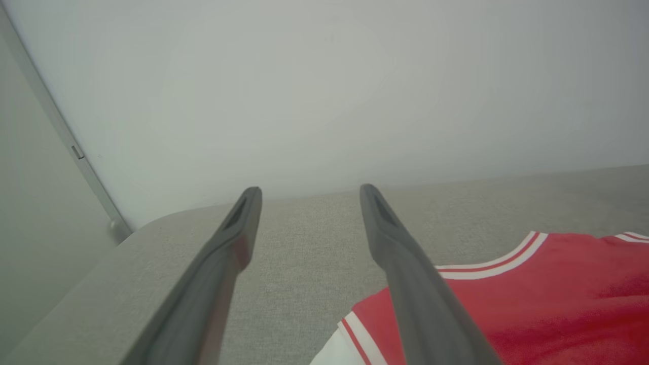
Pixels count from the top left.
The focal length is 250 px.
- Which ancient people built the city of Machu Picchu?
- The Inca built Machu Picchu.
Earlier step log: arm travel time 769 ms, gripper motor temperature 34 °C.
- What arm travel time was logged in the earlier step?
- 769 ms
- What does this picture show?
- Two dark gripper fingers reach over a grey surface where a red piece of fabric with white trim is lying.
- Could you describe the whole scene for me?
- Two grey gripper fingers extend from the bottom of the view over a plain grey surface. A red fabric item with white-and-red striped edging lies at the lower right, partly behind one finger. A pale, blank upright surface fills the background, with a thin metallic strip running down the left side.
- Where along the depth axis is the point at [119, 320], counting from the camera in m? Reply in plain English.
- The point at [119, 320] sits about 0.256 m away.
